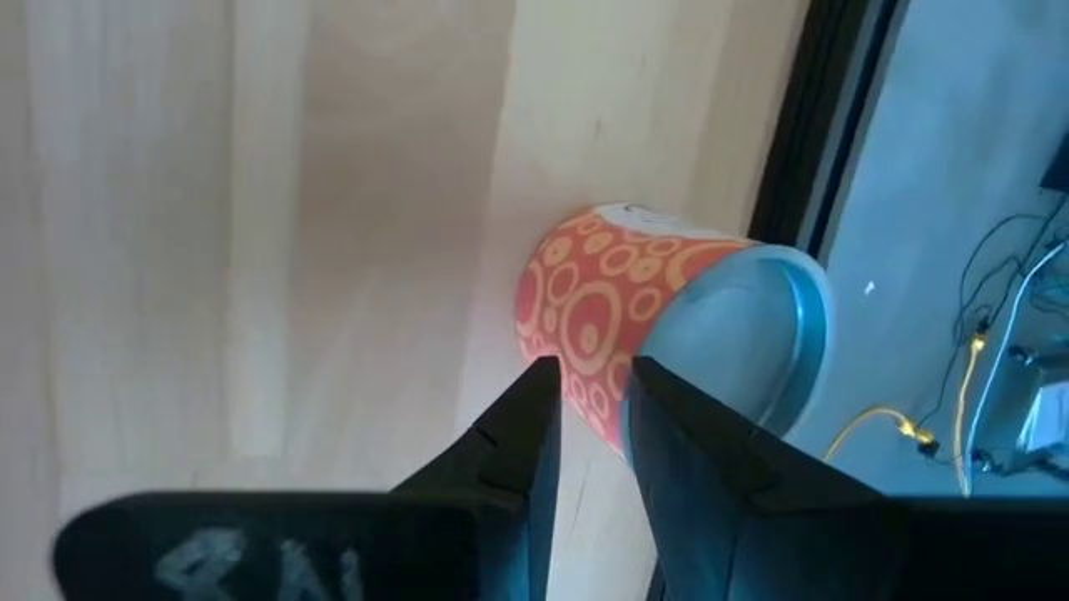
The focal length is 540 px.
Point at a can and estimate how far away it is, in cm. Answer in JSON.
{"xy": [652, 286], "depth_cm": 11.0}
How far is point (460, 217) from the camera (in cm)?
13.8
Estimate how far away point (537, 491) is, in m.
0.067
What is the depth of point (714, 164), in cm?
16.9
